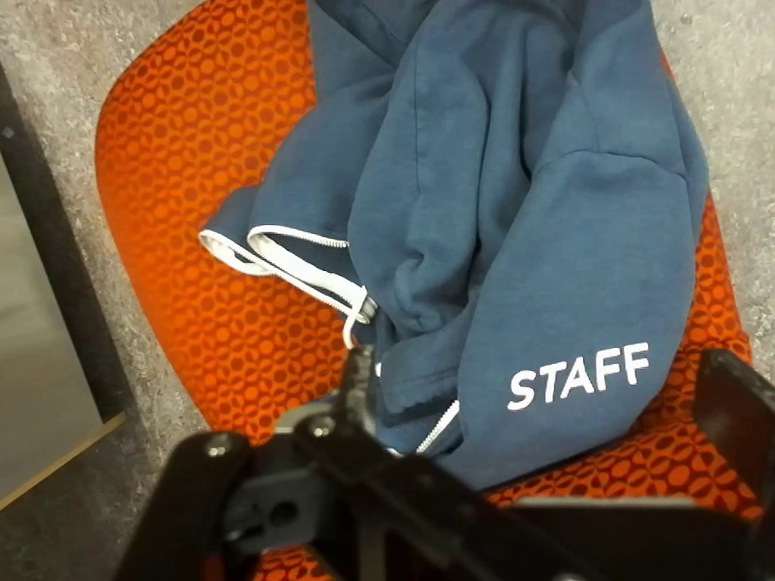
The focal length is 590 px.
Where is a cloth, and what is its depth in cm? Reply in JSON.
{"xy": [471, 206], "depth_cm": 40.0}
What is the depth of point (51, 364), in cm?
97.8
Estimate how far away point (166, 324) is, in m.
0.540
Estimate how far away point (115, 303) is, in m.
1.117
